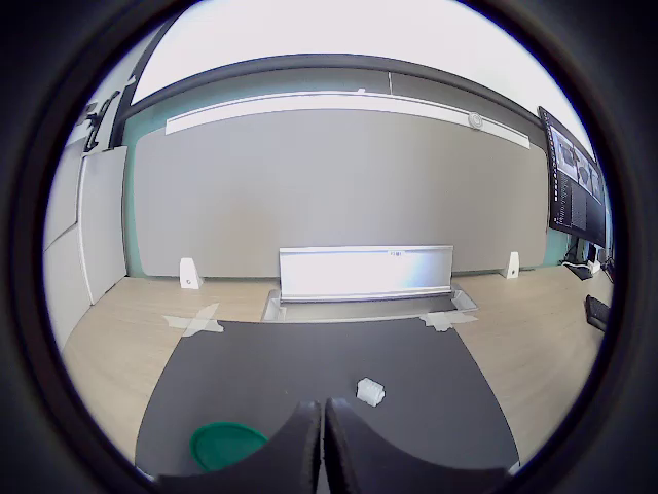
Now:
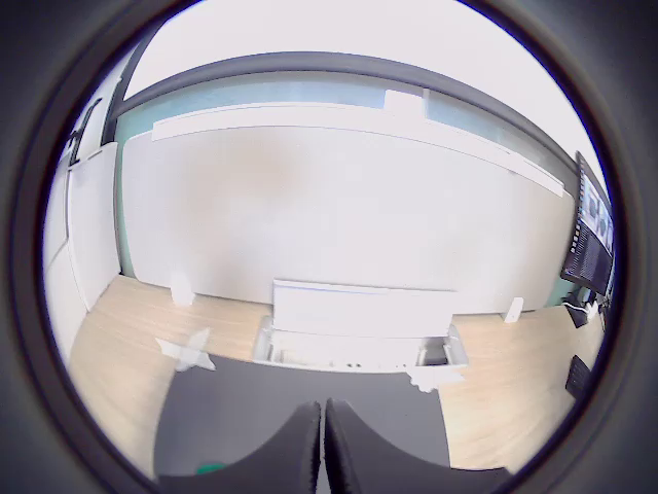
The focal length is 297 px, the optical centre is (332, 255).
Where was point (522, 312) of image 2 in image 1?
[521, 269]
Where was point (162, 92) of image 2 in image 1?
[177, 90]
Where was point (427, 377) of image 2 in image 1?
[440, 320]
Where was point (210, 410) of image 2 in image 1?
[216, 366]
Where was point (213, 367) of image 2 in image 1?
[221, 330]
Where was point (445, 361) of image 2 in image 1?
[455, 309]
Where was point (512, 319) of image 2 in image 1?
[513, 275]
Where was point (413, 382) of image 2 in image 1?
[428, 324]
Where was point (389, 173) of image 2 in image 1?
[370, 139]
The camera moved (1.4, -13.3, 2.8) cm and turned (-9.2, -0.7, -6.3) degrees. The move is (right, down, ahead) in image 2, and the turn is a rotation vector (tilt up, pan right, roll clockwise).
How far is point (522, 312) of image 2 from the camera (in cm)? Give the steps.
Same point in image 1: (521, 269)
Lens distortion: too large to triangulate
Depth ~ 51.8 cm
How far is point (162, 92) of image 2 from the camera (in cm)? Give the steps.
Same point in image 1: (177, 90)
Lens distortion: too large to triangulate
Depth ~ 26.0 cm
